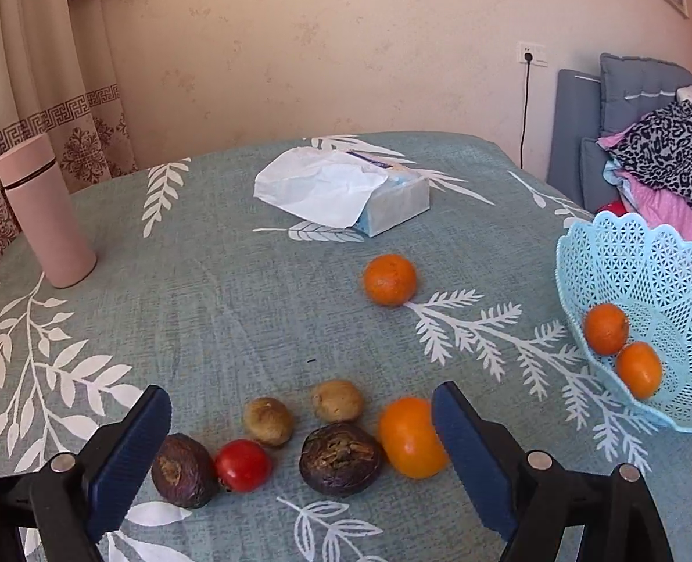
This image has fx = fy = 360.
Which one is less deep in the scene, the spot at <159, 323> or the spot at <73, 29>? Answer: The spot at <159, 323>
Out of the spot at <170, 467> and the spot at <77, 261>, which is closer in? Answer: The spot at <170, 467>
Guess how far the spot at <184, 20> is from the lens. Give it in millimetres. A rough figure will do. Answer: Roughly 791 millimetres
